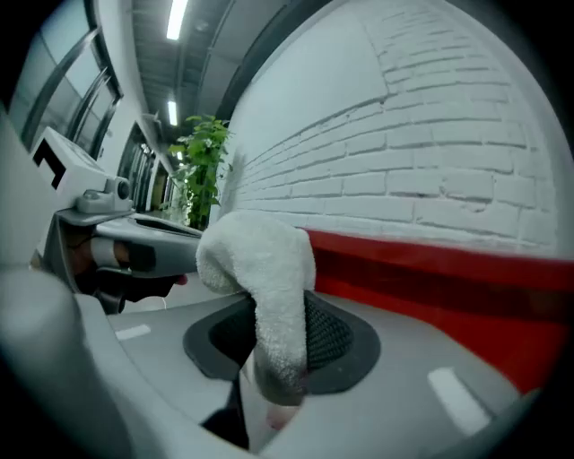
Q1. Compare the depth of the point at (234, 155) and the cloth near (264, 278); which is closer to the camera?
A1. The cloth near (264, 278)

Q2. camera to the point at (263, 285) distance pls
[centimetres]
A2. 8.5 centimetres

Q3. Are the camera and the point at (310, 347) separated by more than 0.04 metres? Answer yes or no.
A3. Yes

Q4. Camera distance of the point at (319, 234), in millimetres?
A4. 130 millimetres

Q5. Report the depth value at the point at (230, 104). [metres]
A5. 2.366 metres

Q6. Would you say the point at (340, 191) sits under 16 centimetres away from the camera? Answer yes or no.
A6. No

